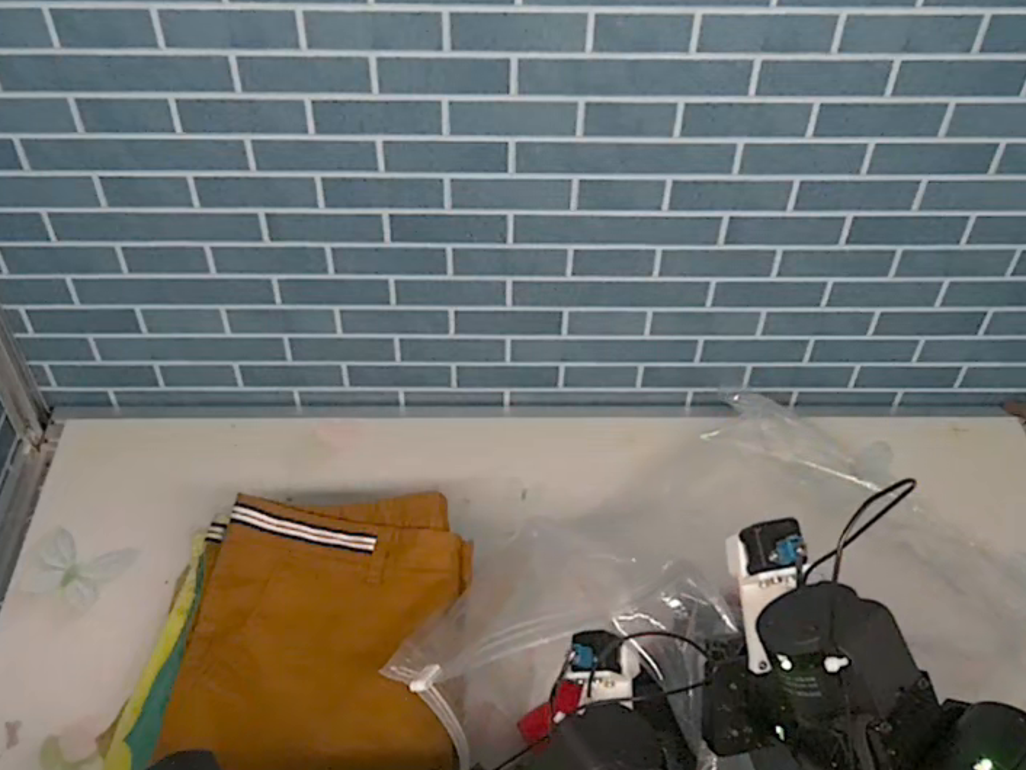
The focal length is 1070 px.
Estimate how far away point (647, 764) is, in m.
0.673
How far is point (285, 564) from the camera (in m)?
0.938
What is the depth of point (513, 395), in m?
1.263
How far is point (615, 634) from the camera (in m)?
0.788
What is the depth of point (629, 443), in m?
1.220
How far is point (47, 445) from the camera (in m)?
1.226
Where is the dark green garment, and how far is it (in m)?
(141, 756), 0.874 m
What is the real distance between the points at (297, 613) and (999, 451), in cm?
81.4
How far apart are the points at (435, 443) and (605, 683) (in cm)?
49.5
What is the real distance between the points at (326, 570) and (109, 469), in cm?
38.7
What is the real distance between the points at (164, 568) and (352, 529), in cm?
24.9
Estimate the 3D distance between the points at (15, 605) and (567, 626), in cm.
60.6
